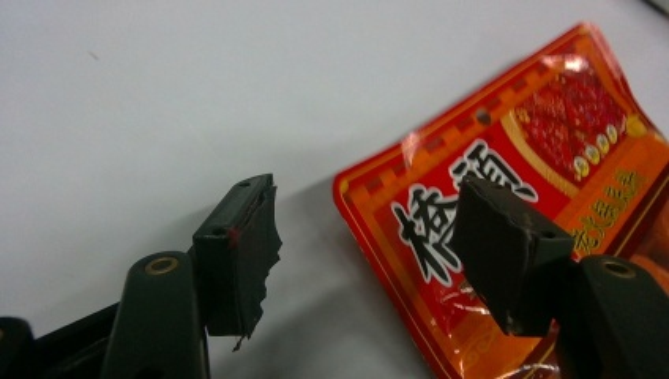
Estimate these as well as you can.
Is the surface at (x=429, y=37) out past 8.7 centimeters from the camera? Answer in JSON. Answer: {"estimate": true}
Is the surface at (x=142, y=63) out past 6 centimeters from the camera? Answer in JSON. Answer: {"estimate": true}
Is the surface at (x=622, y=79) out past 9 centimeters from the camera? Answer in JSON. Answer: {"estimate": true}
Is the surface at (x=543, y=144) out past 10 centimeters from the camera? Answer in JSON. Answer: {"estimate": true}
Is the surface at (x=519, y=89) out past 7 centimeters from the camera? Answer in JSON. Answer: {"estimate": true}
